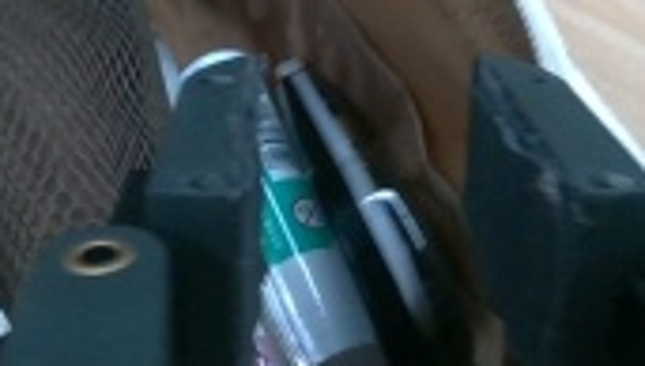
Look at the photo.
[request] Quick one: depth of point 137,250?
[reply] 7.2 centimeters
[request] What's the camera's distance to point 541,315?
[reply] 8.4 centimeters
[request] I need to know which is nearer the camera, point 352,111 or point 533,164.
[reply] Point 533,164
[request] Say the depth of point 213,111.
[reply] 9.1 centimeters
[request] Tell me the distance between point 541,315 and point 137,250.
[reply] 4.0 centimeters
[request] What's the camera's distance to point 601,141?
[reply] 8.5 centimeters
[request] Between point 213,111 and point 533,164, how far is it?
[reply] 3.5 centimeters
